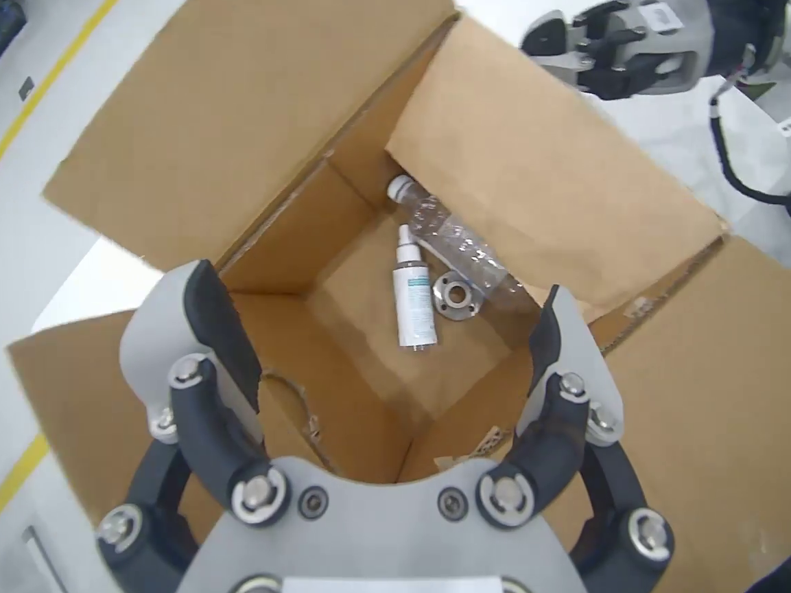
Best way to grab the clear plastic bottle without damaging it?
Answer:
Gently around the body, low grip force.
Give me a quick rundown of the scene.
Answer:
The wrist view looks down into an open cardboard box with its flaps spread. Inside are a clear plastic bottle, a white spray bottle and a round metal part with holes. Another gripper is visible at the top right, over a pale surface.
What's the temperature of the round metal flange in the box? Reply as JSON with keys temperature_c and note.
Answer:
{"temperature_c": null, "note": "can't tell temperature from a photo"}
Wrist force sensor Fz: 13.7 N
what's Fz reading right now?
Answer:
13.7 N
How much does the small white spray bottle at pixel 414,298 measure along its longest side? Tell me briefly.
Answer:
It's about 13.5 centimeters long.
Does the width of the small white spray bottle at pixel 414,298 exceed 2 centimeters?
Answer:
Yes
